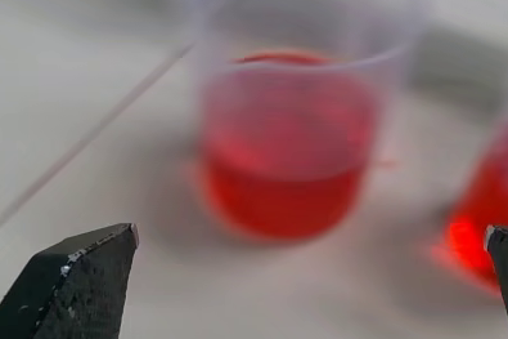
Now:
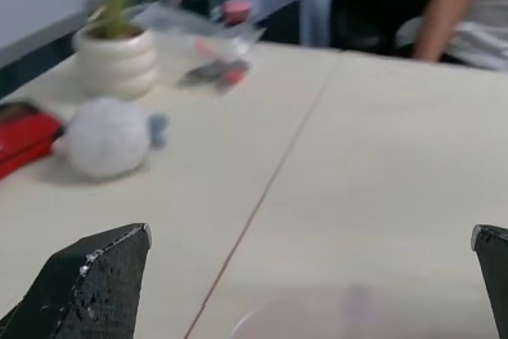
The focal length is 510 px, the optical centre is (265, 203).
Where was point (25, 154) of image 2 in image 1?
out of view
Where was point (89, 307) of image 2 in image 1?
on the gripper
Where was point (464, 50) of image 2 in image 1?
out of view
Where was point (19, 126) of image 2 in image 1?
out of view
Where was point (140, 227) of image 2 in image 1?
on the gripper
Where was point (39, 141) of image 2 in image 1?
out of view
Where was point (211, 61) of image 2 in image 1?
out of view
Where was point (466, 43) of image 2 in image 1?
out of view
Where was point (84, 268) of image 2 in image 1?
on the gripper
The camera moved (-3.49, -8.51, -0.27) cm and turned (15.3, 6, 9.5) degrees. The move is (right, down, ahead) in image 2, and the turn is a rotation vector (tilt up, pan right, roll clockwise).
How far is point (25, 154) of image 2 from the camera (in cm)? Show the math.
In image 1: out of view, so can't triangulate
Depth ~ 50.7 cm
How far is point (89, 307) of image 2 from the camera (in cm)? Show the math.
In image 1: it moves with the camera, so can't triangulate
Depth ~ 7.1 cm
